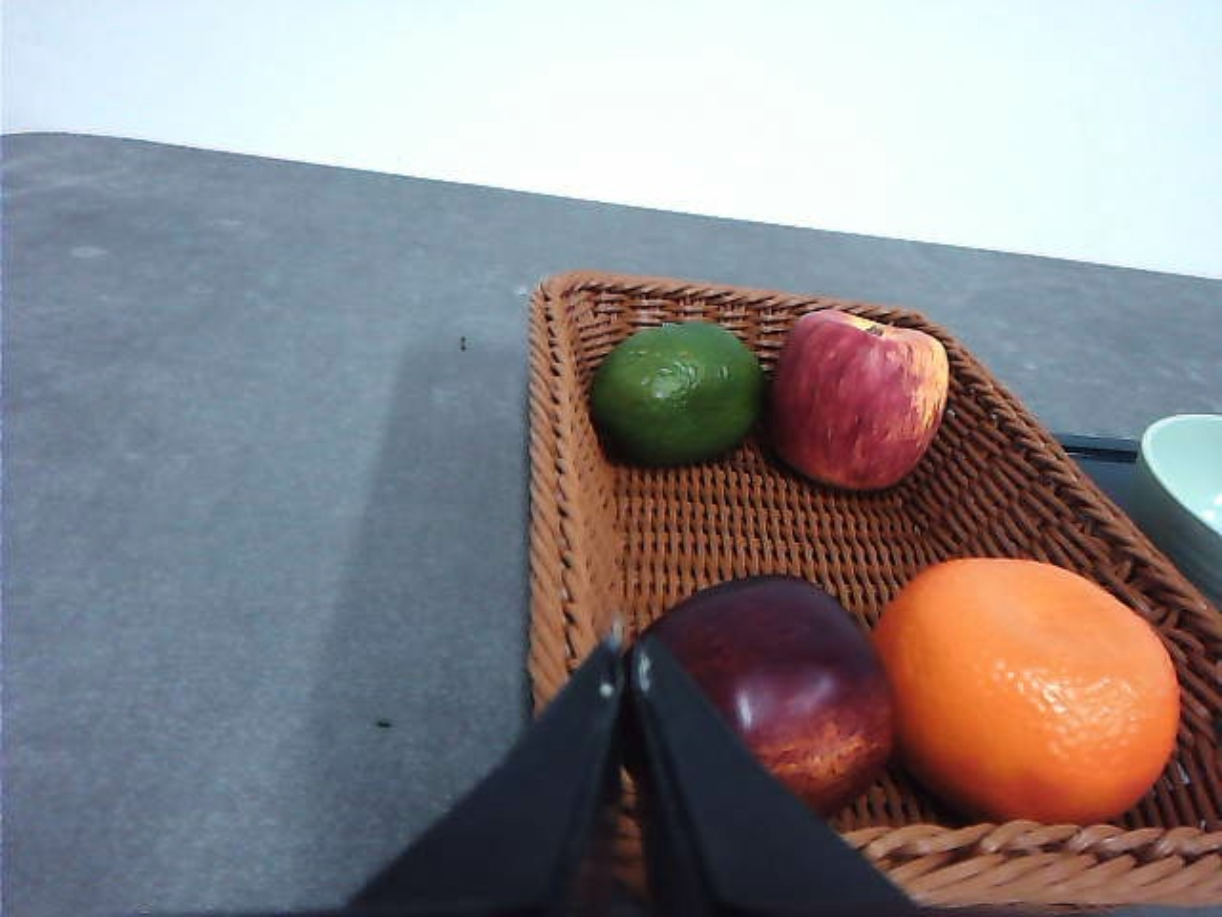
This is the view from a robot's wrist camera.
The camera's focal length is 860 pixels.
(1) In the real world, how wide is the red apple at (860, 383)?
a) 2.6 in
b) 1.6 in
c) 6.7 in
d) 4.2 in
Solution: a) 2.6 in
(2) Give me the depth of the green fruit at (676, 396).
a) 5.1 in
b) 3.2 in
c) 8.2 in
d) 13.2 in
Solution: d) 13.2 in
